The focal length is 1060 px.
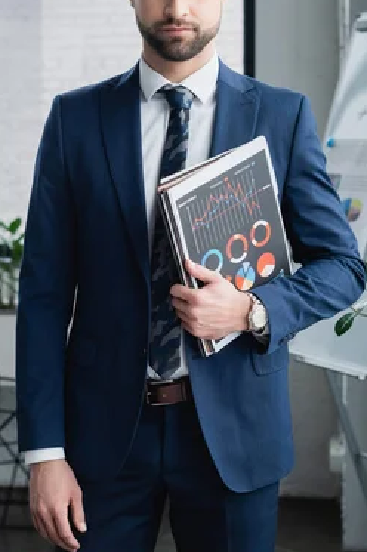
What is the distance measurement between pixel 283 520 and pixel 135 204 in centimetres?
240

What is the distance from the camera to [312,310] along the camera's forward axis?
5.30 feet

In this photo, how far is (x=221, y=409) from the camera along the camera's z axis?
5.36 ft

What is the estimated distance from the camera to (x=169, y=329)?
1620mm

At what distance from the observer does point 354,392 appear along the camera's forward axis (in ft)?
11.1

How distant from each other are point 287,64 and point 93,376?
2411 millimetres

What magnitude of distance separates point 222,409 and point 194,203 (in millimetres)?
333

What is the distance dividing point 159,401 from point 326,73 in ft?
8.03

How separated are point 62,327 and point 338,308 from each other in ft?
1.43

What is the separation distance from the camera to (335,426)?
156 inches

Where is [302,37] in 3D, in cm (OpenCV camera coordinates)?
(43, -87, 381)

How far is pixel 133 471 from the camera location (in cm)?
165

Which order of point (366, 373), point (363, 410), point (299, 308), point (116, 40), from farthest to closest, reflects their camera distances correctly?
point (116, 40)
point (363, 410)
point (366, 373)
point (299, 308)

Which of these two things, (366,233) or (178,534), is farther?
(366,233)

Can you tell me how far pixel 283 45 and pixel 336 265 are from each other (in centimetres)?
233

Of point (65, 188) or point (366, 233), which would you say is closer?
point (65, 188)

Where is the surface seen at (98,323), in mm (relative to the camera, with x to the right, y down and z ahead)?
(-133, 74, 1656)

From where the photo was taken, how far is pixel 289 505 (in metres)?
3.94

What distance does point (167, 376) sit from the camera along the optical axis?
1627 millimetres

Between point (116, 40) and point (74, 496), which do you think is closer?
point (74, 496)

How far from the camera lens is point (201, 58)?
5.40 ft

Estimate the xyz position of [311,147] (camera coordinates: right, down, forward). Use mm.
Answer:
(206, -206, 1693)

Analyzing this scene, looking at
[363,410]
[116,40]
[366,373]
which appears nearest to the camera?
[366,373]
